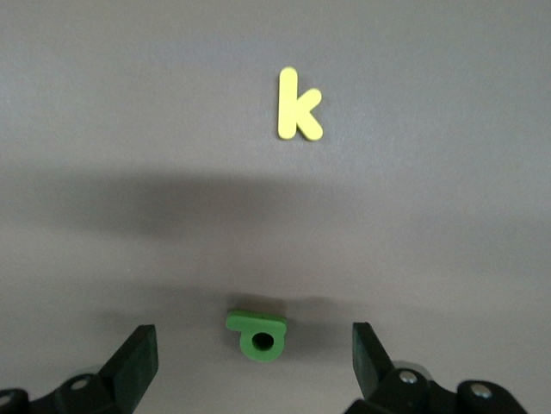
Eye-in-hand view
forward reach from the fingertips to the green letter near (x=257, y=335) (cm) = 1.7
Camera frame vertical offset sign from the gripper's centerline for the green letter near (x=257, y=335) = down
